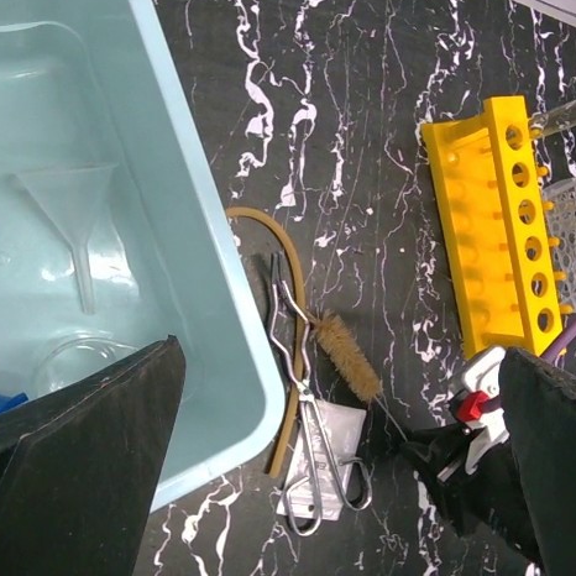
What's the spacing between the jaw tips and the teal bin at (17, 156)? (Unit: cm) Round it. Reply in plain English.
Answer: About 31 cm from the teal bin at (17, 156).
Going 5 cm along the direction the fingers point: short of the amber rubber tube at (276, 465) still?
Answer: Yes.
Relative to the gripper, how far over to the left or right is the amber rubber tube at (276, 465)? (Unit: cm) Round it. Reply in plain English.
Answer: 5 cm left or so.
